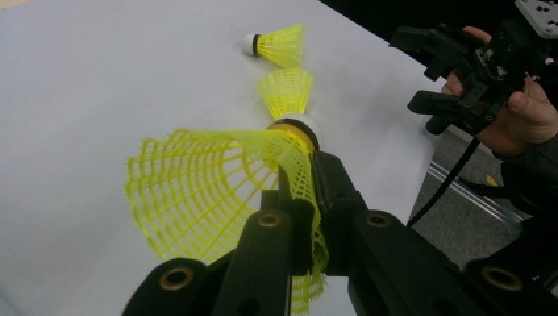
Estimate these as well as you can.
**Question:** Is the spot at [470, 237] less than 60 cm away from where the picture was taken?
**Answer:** no

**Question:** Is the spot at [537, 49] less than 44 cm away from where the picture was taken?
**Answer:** yes

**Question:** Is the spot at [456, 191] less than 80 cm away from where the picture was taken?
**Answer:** no

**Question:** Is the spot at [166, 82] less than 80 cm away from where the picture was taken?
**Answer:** yes

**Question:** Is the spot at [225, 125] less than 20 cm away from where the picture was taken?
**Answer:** no

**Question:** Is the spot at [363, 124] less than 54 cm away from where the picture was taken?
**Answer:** yes

